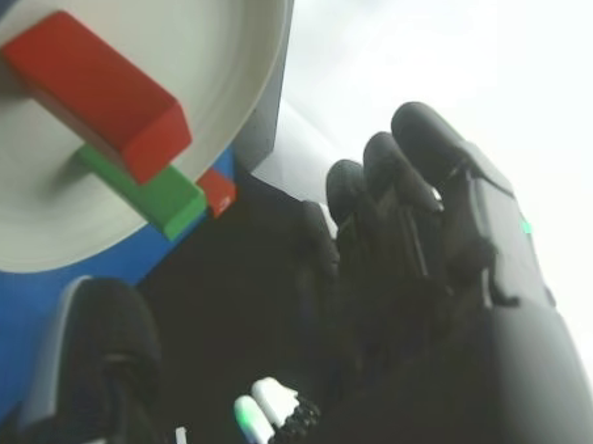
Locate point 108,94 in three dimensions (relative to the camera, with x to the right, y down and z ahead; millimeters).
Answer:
(-60, -41, 152)

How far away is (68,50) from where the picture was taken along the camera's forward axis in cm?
15.8

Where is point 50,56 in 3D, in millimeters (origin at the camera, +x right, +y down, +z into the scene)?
(-81, -55, 157)

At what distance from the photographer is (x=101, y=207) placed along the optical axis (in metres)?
0.275

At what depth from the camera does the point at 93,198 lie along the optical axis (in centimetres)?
26.8

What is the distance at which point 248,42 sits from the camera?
0.267 metres

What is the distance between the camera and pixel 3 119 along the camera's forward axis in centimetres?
18.2

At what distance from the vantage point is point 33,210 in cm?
22.8

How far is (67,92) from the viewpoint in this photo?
15.3cm

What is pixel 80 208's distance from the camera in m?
0.262

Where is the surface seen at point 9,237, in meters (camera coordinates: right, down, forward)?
(-0.129, 0.007, 0.215)

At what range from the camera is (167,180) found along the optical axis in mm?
237
